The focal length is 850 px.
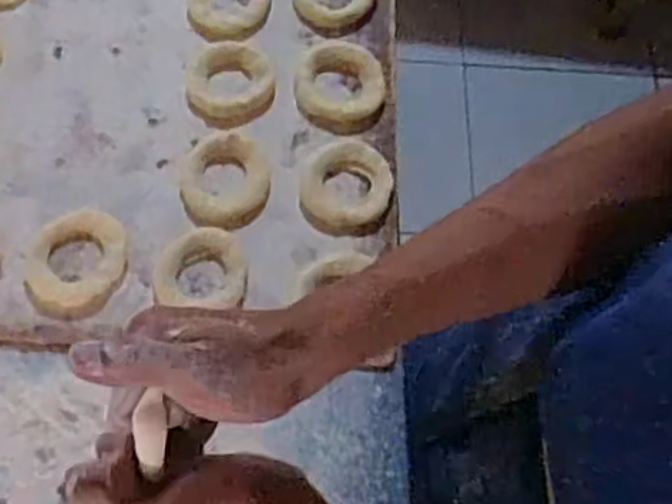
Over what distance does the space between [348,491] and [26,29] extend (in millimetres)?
412

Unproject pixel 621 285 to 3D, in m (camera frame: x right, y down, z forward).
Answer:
(0.137, 0.015, 0.429)

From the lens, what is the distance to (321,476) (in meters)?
0.533

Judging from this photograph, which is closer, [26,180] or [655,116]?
[655,116]

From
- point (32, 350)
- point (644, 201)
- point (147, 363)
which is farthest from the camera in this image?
point (32, 350)

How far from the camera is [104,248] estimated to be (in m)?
0.559

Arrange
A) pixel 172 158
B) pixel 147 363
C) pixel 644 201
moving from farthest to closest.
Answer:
1. pixel 172 158
2. pixel 644 201
3. pixel 147 363

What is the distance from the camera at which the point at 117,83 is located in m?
0.614

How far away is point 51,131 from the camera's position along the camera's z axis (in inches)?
23.49

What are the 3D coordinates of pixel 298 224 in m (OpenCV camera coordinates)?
(-0.027, -0.020, 0.586)

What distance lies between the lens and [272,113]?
0.611 metres

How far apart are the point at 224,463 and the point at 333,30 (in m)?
0.357

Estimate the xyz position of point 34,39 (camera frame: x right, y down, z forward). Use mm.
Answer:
(-232, -163, 622)

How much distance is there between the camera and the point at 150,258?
563 millimetres

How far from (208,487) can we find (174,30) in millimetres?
359

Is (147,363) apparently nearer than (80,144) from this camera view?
Yes

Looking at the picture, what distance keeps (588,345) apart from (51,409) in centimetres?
32.0

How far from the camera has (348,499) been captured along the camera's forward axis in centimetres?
53.0

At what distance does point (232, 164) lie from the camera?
0.598 metres

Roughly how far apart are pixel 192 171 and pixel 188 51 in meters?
0.099

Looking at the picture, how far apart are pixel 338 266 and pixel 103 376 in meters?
0.241

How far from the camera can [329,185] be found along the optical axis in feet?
1.967
